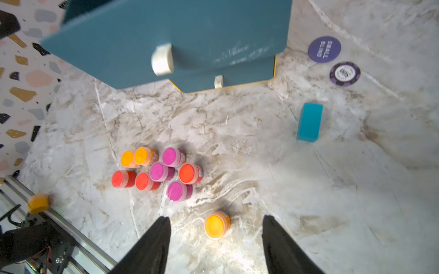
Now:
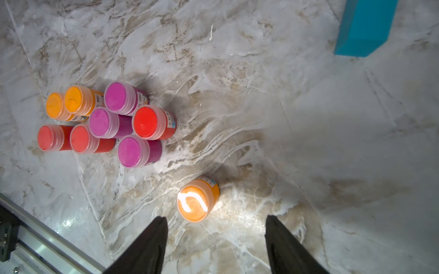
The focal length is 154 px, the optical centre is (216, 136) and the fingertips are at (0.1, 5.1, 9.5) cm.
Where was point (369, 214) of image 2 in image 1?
[325, 239]
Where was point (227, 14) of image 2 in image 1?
[236, 111]
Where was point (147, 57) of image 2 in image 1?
[187, 130]
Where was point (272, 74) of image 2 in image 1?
[263, 147]
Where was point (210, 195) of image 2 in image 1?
[225, 222]
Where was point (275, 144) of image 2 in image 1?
[265, 190]
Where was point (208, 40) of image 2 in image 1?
[225, 124]
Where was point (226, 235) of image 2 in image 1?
[235, 254]
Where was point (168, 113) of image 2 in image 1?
[199, 167]
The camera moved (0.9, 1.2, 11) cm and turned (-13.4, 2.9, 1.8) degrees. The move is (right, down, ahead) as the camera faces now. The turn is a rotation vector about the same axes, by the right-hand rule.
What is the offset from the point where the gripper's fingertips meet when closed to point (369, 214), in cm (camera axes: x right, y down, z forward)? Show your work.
Match in image 1: (325, 239)
Lens distortion: small
Without the rotation = (325, 239) rotated by (13.4, -2.9, -1.8) degrees = (305, 188)
Parallax in x = 305 - 369 = -64 px
Pixels from centre = 305 - 216 = 89 px
Depth = (focal length × move right - pixels from centre × move ahead) / parallax = (154 × 0.9 - 89 × 11) / (-64) = (138.6 - 979) / (-64) = -840.4 / (-64) = 13.1 cm
Right of the camera ≈ 13.1 cm
Down from the camera ≈ 6.2 cm
Offset = (right, down, depth) - fingertips = (13.1, 6.2, 13.1) - (0.1, 5.1, 9.5) = (13.0, 1.1, 3.6) cm
If I closed now, would that point be between the fingertips? no
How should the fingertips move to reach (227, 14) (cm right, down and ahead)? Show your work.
Match in image 1: (236, 111)
Lens distortion: small, but non-square pixels can throw off triangulation
Depth by eye ≈ 16.9 cm
Right of the camera ≈ 1.3 cm
Down from the camera ≈ -12.4 cm
Offset = (right, down, depth) - fingertips = (1.3, -12.4, 16.9) - (0.1, 5.1, 9.5) = (1.2, -17.5, 7.4) cm
If I closed now, would that point be between the fingertips? no
